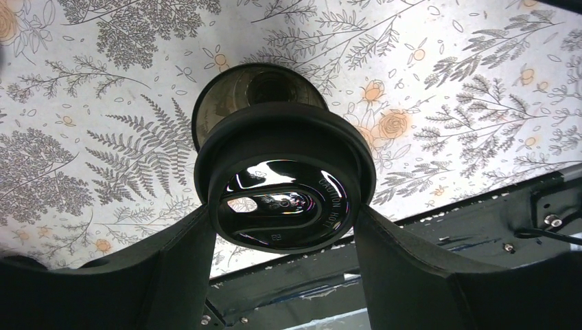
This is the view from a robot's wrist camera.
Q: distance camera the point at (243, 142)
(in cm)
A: 12.1
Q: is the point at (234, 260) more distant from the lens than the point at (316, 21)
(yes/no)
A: Yes.
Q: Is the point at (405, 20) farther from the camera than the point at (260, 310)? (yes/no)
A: No.
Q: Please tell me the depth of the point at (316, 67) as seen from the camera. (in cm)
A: 25.5
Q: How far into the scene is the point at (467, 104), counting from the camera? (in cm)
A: 27.0
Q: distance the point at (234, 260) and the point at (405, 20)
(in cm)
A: 31.6
